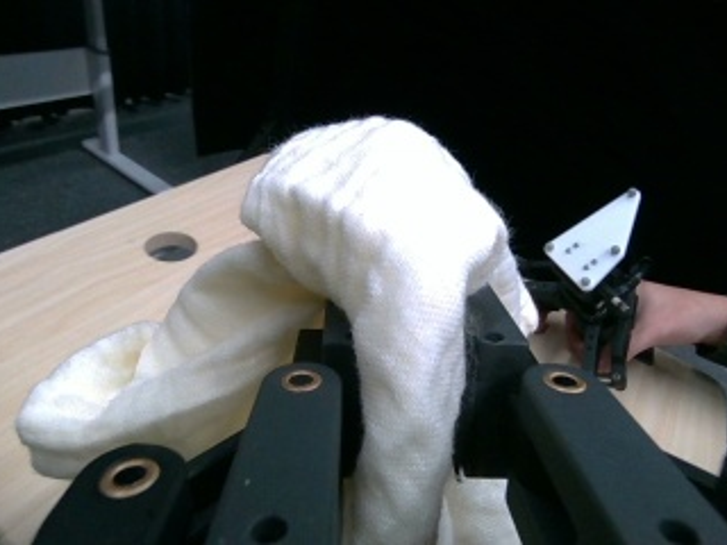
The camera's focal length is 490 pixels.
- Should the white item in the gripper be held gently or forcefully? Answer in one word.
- Gently
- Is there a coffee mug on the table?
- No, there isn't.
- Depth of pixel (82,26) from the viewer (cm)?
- ~155.4 cm
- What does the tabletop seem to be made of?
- Light-coloured wood
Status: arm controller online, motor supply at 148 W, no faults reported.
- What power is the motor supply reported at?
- 148 W
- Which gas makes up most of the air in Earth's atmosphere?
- Nitrogen
